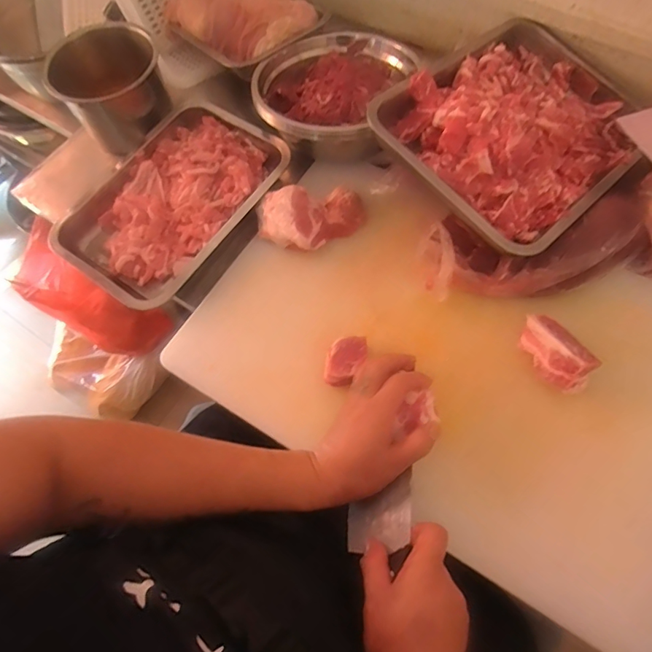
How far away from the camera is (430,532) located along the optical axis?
390 mm

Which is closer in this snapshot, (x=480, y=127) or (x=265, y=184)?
(x=480, y=127)

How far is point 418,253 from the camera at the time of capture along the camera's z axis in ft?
1.798

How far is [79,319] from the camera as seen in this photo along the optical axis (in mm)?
1133

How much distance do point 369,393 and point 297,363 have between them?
112 mm

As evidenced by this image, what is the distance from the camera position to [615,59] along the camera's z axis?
2.124ft

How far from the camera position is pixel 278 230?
0.582 metres

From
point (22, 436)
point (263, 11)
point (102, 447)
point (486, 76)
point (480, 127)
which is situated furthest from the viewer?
point (263, 11)

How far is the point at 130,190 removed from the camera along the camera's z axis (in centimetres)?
64.2

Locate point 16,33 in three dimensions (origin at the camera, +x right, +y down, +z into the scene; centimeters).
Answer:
(-62.6, -59.1, 93.3)

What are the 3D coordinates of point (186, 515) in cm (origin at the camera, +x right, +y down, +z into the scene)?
(-11.5, 15.6, 38.0)

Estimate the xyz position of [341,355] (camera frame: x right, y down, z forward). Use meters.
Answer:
(0.017, 0.033, 0.508)

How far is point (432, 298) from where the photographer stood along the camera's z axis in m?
0.555

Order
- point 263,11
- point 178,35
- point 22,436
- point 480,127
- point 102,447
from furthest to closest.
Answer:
point 178,35 > point 263,11 > point 480,127 > point 102,447 > point 22,436

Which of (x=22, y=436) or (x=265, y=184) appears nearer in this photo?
(x=22, y=436)

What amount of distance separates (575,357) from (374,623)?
0.324m

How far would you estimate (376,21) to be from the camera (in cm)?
81.6

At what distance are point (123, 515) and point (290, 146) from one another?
52.8cm

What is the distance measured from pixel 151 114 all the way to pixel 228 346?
0.400m

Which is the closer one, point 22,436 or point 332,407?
point 22,436

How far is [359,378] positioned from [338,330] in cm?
8.7

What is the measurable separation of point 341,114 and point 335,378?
1.219 feet

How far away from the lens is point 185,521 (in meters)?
0.375
